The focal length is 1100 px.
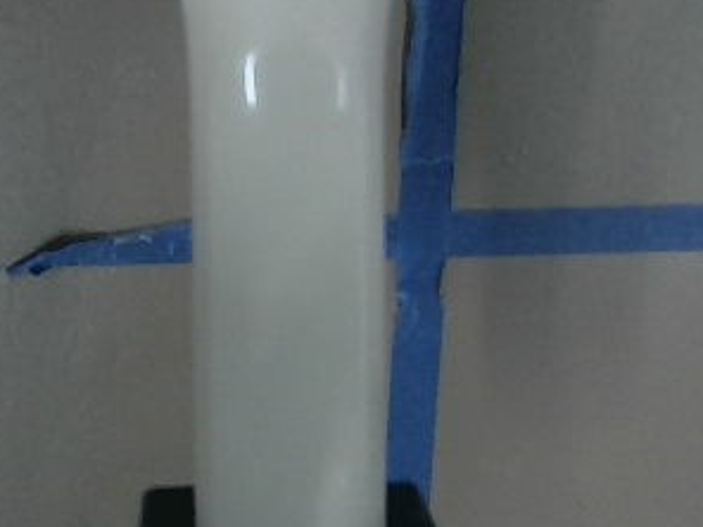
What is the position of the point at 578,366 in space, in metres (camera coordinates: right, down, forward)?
(0.044, 0.020, 0.231)

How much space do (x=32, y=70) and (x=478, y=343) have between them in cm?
10.2

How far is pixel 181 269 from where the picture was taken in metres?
0.21

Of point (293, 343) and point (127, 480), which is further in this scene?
point (127, 480)

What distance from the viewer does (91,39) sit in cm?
18.5

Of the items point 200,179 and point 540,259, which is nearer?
point 200,179

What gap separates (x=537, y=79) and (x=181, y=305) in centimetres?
7.8

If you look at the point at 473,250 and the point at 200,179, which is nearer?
the point at 200,179

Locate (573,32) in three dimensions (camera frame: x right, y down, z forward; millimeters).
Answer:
(38, -41, 197)

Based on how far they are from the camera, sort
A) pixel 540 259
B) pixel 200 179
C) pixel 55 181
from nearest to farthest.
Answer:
1. pixel 200 179
2. pixel 55 181
3. pixel 540 259

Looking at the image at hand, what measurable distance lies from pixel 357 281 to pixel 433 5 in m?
0.07

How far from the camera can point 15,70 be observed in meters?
0.19

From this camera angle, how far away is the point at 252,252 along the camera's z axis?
139 mm

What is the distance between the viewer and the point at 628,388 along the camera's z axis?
9.25 inches

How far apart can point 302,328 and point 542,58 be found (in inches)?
3.24

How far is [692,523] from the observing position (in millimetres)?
254

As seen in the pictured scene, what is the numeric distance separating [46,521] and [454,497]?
0.284 ft

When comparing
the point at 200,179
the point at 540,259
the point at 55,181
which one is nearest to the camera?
the point at 200,179

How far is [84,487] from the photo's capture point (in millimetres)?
231

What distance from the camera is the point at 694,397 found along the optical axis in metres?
0.24

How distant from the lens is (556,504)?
24.7 cm

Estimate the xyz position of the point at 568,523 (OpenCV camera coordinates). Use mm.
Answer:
(45, 55, 250)
